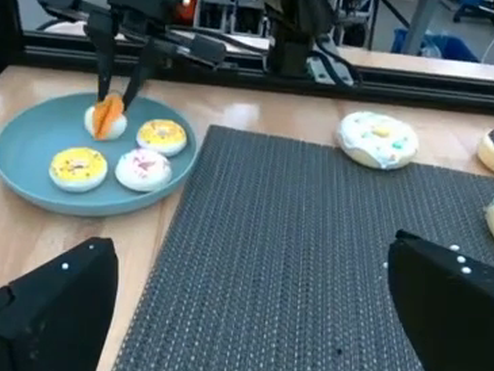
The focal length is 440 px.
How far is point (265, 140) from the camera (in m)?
0.472
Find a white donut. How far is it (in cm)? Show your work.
Pixel: (378, 141)
Edges: (337, 131), (416, 151)
Span in the image = √((416 − 337)² + (151 − 131)²) = 81 px
Real span ≈ 7.9 cm
Distance = focal length × real span ÷ span in the image = 440 × 7.9 ÷ 81 = 42.9 cm
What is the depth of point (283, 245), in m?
0.351
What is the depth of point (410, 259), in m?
0.094
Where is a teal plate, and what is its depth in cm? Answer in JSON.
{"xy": [43, 130], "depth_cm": 43.3}
